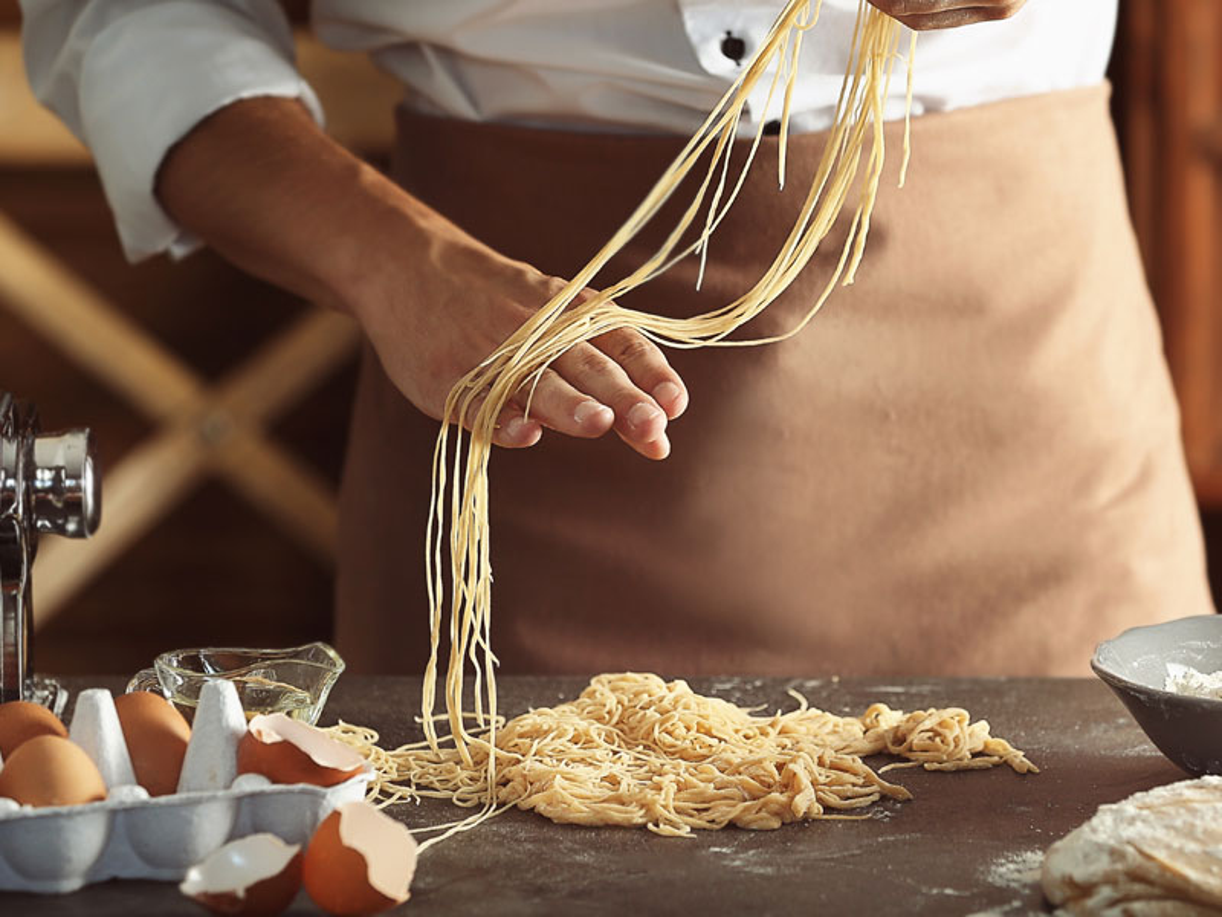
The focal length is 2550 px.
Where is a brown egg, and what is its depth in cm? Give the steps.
Location: (295, 752)
Edge pixels: (240, 742), (364, 767)
Size in the image = √((364 - 240)² + (767 - 742)²) = 126 px
Physical size ≈ 5.4 cm
Distance from the camera = focal length × physical size / size in the image = 2550 × 5.4 / 126 = 109.3 cm
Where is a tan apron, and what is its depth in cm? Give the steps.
Location: (821, 434)
Edge pixels: (344, 483), (1169, 385)
Size in the image = √((1169 - 344)² + (483 - 385)²) = 831 px
Physical size ≈ 48.0 cm
Distance from the camera = focal length × physical size / size in the image = 2550 × 48.0 / 831 = 147.3 cm
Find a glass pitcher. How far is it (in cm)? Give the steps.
Location: (249, 676)
Edge pixels: (133, 677), (338, 677)
Size in the image = 338 - 133 = 205 px
Physical size ≈ 9.8 cm
Distance from the camera = focal length × physical size / size in the image = 2550 × 9.8 / 205 = 121.9 cm
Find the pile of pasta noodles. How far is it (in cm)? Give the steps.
Location: (682, 758)
Edge pixels: (333, 734), (1018, 752)
Size in the image = √((1018 - 333)² + (752 - 734)²) = 685 px
Physical size ≈ 32.7 cm
Distance from the camera = focal length × physical size / size in the image = 2550 × 32.7 / 685 = 121.7 cm
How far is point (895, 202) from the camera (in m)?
1.460
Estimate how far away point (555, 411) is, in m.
1.208
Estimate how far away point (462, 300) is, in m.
1.308
